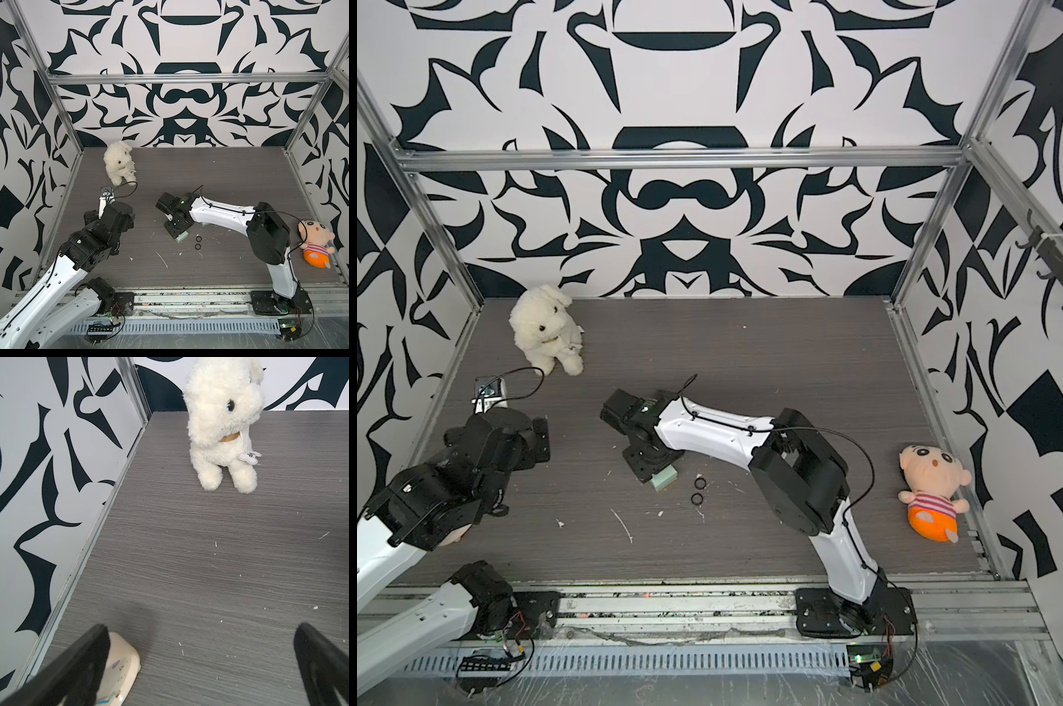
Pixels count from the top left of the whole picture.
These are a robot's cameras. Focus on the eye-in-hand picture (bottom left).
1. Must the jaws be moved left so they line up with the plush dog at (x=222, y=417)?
No.
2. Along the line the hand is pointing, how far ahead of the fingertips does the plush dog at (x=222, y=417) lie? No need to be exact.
About 0.24 m.
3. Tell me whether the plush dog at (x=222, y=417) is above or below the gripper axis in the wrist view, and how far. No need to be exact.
0.09 m up.
